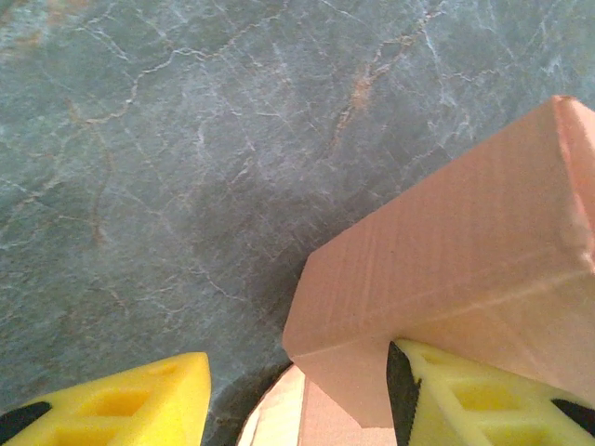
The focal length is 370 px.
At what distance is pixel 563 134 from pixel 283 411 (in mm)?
133

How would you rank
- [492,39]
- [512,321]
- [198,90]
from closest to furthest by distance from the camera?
[512,321]
[198,90]
[492,39]

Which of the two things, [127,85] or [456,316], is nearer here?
[456,316]

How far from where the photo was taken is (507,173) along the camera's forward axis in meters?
0.079

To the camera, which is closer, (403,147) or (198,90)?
(198,90)

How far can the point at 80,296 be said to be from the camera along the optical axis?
109mm

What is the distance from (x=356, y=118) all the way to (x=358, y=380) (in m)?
0.112

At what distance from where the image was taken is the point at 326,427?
0.162 metres

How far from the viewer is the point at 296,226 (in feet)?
0.494

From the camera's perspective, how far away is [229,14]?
13.3 centimetres

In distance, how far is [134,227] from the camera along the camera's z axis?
0.117m

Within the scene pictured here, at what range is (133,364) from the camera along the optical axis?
118 mm

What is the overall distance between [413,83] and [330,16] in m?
0.058

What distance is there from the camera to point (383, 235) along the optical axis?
0.109 meters

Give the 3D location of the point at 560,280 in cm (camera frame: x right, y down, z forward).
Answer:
(4.5, 0.9, 6.0)

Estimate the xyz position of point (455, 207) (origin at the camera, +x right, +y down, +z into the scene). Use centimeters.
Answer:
(3.9, -0.4, 8.8)

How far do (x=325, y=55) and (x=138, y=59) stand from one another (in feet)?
0.257

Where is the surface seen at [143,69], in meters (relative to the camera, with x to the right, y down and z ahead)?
(-0.048, -0.050, 0.118)

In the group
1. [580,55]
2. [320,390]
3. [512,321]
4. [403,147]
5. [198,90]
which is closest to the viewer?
[512,321]

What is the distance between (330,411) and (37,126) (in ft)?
0.507

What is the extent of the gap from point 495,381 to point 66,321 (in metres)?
0.112

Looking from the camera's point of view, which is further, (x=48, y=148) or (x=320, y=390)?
(x=320, y=390)

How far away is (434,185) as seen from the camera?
0.100 metres
